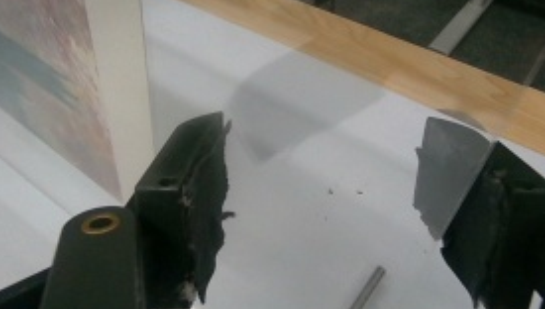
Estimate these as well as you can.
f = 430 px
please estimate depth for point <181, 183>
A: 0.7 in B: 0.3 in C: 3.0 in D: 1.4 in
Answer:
C
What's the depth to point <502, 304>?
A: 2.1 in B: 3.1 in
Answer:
B
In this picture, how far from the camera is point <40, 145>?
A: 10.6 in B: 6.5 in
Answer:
A
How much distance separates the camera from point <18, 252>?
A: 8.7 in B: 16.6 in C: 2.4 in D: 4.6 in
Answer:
A
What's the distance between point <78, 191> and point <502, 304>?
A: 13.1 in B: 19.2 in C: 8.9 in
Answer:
C
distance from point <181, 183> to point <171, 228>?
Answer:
0.3 in
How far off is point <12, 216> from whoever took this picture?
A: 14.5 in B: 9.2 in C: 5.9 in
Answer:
B
